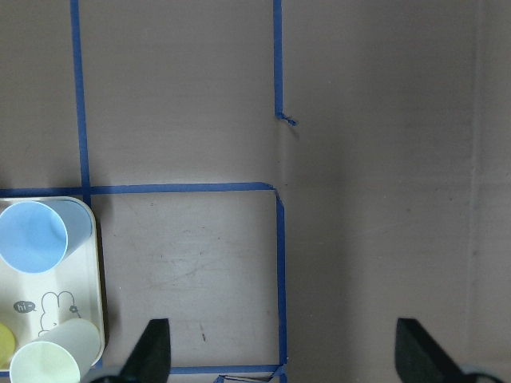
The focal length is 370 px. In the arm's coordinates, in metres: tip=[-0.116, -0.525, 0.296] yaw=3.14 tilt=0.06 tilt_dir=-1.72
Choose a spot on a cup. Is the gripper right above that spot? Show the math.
Cup: at (41, 231)
Spot straight below the gripper: (267, 225)
Offset right in the image: about -0.272 m
Offset up in the image: about 0.002 m
Image right, in the arm's axes = (cos(yaw), sin(yaw)) = (cos(3.14), sin(3.14)) = (-1.000, 0.002)
Image up, in the arm's axes = (-sin(yaw), cos(yaw)) = (-0.002, -1.000)
Move = offset right * image right + offset up * image up = -0.272 * (-1.000, 0.002) + 0.002 * (-0.002, -1.000) = (0.272, -0.003) m
New position = tip + move = (-0.116, -0.525) + (0.272, -0.003) = (0.156, -0.528) m
Length of the move = sqrt(0.272^2 + (-0.003)^2) = 0.272 m
Lined up (within 0.02 m)? 0.272 >= 0.02, so no
